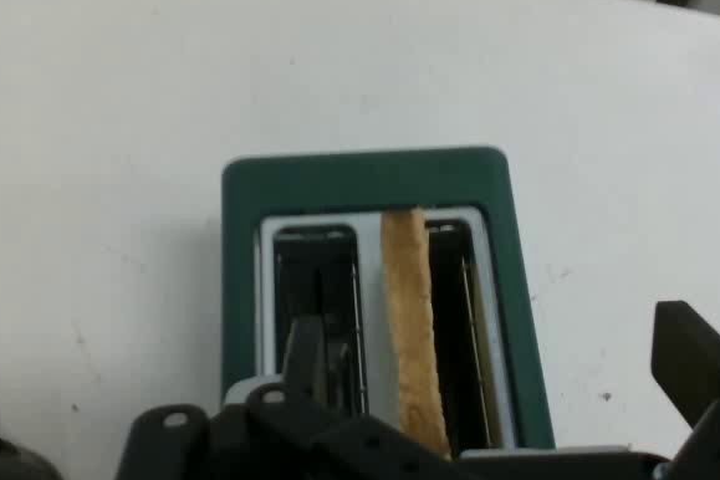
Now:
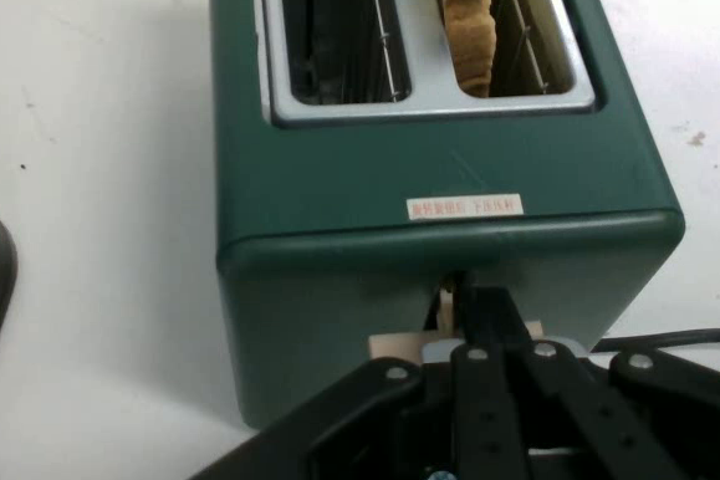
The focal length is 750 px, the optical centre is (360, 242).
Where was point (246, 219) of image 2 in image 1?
out of view
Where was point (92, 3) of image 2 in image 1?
[134, 225]
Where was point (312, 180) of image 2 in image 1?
out of view
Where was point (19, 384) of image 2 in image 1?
out of view
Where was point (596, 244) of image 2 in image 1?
out of view
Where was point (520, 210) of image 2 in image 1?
out of view
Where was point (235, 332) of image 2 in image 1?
out of view
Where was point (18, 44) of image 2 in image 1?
[69, 273]
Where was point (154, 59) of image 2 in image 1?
[188, 286]
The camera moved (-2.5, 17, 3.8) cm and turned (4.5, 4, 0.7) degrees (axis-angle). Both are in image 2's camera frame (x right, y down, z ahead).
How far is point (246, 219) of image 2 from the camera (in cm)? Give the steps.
Match in image 1: out of view, so can't triangulate
Estimated depth ≈ 19.2 cm
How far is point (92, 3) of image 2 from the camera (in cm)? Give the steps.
Match in image 1: (134, 225)
Lens distortion: small
With the camera's turn undone = (134, 225) rotated by (-4.5, -4, -0.7) degrees = (75, 287)
Shift in y = 287 − 3 = 284 px
Pixels from centre = 287 − 242 = 45 px
Depth = (focal length × move down − pixels from centre × move ahead) / shift = (750 × 17 − 45 × 3.8) / 284 = (12750 − 171) / 284 = 12579 / 284 = 44.3 cm
